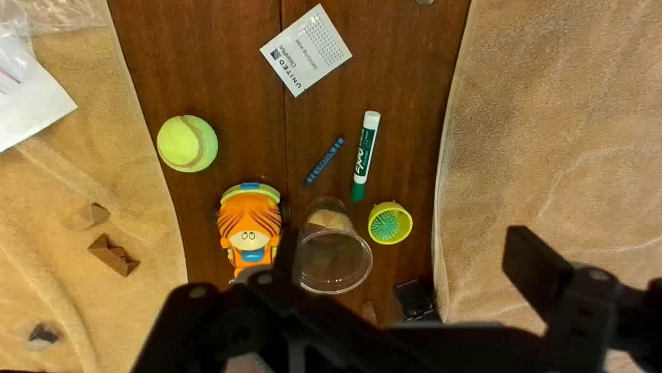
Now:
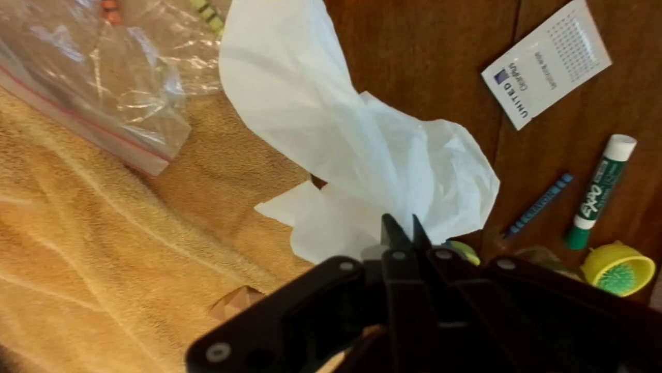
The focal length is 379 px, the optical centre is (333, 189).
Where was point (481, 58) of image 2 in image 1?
[260, 39]
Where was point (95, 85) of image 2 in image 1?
out of view
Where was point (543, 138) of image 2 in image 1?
[318, 107]
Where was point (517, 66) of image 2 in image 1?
[285, 47]
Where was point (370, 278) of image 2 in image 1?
on the gripper
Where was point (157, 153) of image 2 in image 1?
[9, 74]
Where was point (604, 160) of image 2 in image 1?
[362, 129]
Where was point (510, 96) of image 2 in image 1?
[285, 70]
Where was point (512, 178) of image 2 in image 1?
[301, 137]
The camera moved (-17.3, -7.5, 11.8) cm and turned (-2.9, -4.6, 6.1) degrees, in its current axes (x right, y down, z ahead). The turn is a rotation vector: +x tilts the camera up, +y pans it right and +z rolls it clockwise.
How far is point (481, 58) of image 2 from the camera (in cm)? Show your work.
Match in image 1: (260, 39)
Lens distortion: small
Corrected for the turn = (260, 39) rotated by (2.9, 4.6, -6.1) degrees = (273, 26)
Shift in x = 273 - 481 = -208 px
Pixels from centre = 273 - 333 = -60 px
Depth = (focal length × move right - pixels from centre × move ahead) / shift = (379 × (-17.3) - (-60) × 11.8) / (-208) = (-6556.7 - (-708)) / (-208) = -5848.7 / (-208) = 28.1 cm
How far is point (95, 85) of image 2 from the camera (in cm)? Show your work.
Match in image 1: out of view, so can't triangulate
Depth ≈ 23.8 cm
